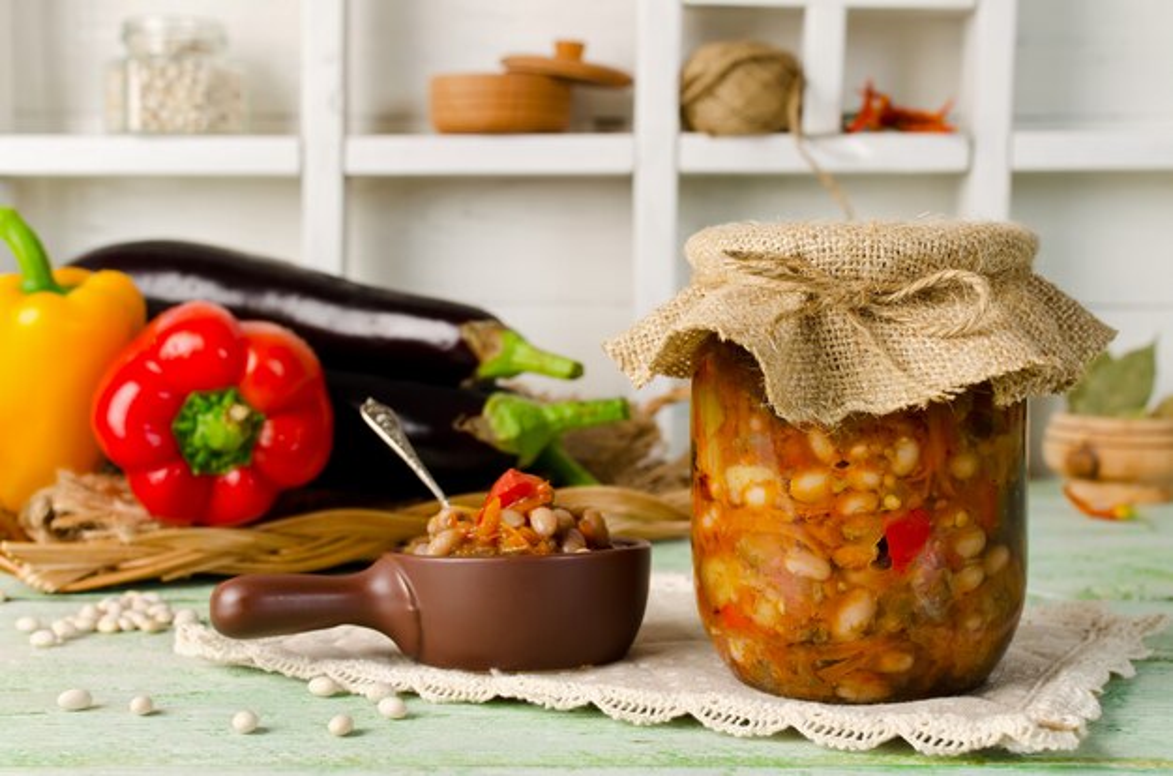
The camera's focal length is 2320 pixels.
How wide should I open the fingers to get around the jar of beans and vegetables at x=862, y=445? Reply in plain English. I'd say 4.0 in.
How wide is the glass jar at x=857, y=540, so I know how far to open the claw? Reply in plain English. Somewhere near 3.6 in.
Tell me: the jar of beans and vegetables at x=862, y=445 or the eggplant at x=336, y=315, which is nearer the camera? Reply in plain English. It's the jar of beans and vegetables.
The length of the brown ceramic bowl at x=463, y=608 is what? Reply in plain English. Somewhere around 4.7 in.
